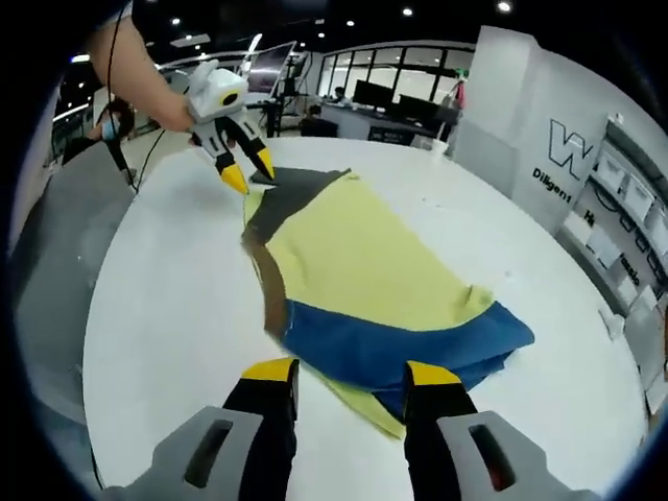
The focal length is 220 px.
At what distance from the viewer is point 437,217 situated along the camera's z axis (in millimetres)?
392

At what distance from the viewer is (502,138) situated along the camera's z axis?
163.6cm

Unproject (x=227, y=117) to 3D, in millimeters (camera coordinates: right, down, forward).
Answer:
(-173, -209, 236)

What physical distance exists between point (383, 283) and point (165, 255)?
0.865ft

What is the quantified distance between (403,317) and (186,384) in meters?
0.203

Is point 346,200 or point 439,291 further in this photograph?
point 346,200

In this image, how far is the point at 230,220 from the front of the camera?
27.1 cm

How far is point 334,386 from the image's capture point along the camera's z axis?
0.149 meters

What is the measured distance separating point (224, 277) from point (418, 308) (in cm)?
20.1

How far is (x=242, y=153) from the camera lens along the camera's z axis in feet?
1.573

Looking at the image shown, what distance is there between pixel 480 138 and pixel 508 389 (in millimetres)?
1220

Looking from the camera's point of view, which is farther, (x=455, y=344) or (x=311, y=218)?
(x=311, y=218)

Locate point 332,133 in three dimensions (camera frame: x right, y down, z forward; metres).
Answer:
(-0.173, -1.551, 2.360)

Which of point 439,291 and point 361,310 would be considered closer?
point 361,310

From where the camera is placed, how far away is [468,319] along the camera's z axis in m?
0.193

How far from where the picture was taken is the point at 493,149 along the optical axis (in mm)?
911

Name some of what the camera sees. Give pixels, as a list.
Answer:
- blue band [407,339]

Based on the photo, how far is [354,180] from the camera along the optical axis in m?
0.371
